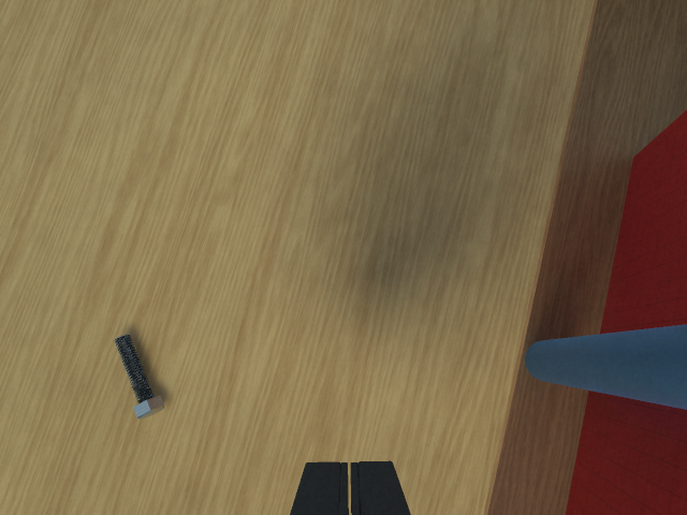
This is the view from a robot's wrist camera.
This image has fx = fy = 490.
Input: Say the depth of the bolt at x=137, y=379.
Output: roughly 230mm
Input: Could you estimate how far the surface at x=305, y=32 is from the camera?
Output: roughly 265mm
Input: What is the depth value of the surface at x=200, y=376?
Output: roughly 235mm
Input: Along the viewing direction, how far away is the surface at x=281, y=438?
Output: roughly 225mm
Input: What is the distance between the camera and the surface at x=655, y=339?
Output: roughly 526mm
Input: Taking 100mm as the threshold, is the surface at x=271, y=289 beyond it from the camera? Answer yes or no.
Output: yes
